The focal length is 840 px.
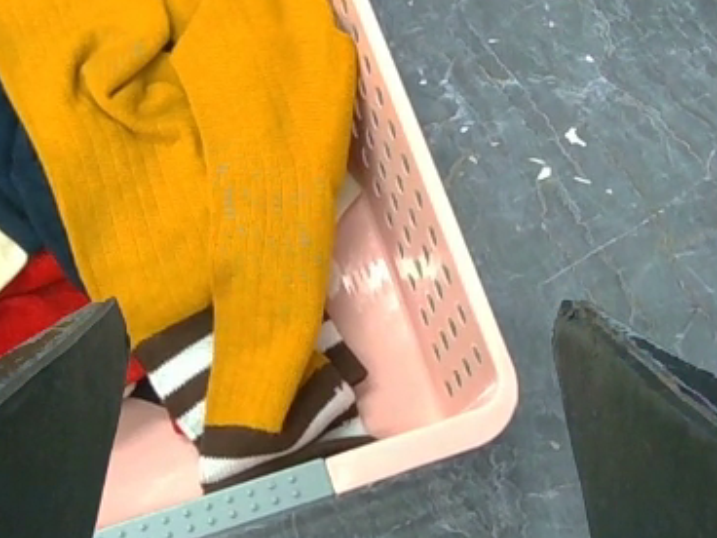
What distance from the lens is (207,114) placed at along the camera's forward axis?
0.33m

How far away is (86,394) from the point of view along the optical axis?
5.00 inches

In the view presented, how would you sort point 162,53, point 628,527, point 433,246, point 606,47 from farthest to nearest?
point 606,47, point 162,53, point 433,246, point 628,527

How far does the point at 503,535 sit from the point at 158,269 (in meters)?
0.17

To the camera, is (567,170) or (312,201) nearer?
(312,201)

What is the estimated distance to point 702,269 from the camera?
14.80 inches

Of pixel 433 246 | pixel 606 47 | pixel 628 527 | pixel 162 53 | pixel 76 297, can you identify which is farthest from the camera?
pixel 606 47

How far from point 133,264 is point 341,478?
0.12 metres

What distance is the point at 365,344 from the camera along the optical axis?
0.35m

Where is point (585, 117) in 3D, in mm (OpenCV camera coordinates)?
(109, -73, 401)

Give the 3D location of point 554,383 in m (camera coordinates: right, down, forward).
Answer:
(0.081, 0.047, 0.354)

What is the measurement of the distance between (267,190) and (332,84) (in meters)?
0.05

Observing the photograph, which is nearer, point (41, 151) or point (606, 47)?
point (41, 151)

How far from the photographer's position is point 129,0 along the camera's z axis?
0.36 m

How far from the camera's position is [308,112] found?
12.96 inches

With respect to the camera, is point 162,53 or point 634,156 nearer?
point 162,53

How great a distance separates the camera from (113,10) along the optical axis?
14.04 inches

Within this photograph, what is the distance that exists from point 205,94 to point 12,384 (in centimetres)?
24.9

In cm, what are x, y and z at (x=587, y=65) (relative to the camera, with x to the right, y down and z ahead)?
(11.3, -10.1, 41.1)

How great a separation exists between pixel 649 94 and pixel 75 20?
0.27 metres

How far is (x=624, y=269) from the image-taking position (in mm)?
374

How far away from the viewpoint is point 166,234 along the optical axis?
317 mm

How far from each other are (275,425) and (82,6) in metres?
0.20
